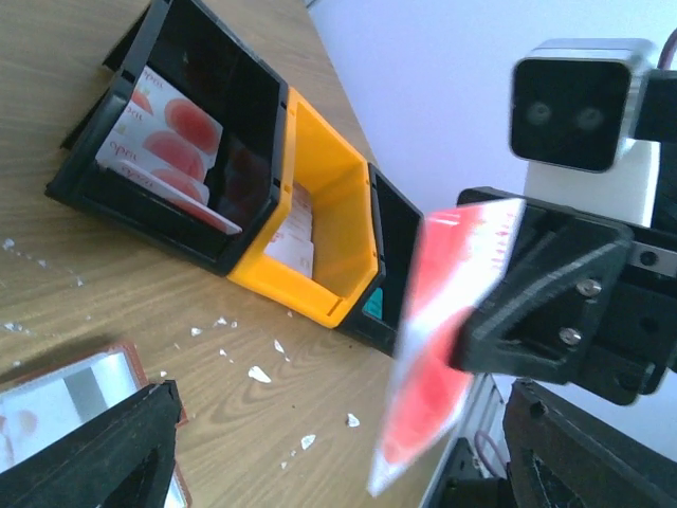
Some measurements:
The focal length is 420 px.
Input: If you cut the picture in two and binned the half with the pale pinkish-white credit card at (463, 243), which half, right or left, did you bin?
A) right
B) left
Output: A
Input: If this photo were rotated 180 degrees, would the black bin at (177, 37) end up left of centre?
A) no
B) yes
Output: A
